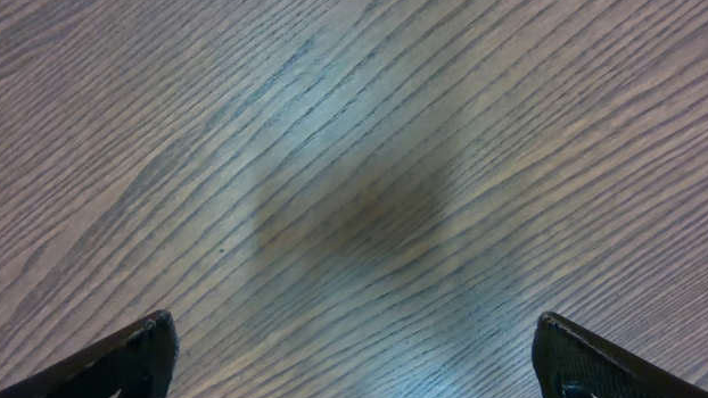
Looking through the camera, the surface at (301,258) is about 20.8 cm away.
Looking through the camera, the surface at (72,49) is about 19.5 cm away.
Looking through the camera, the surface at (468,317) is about 21.3 cm away.
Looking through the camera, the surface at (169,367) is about 9.2 cm away.
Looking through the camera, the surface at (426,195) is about 20.4 cm away.
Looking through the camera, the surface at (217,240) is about 20.7 cm away.
